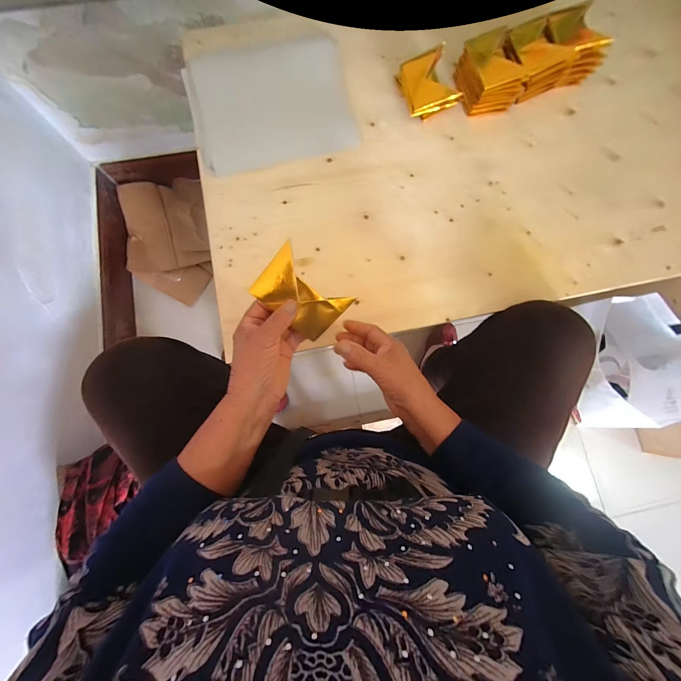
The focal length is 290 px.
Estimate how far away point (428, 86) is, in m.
0.49
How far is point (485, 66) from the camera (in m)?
0.48
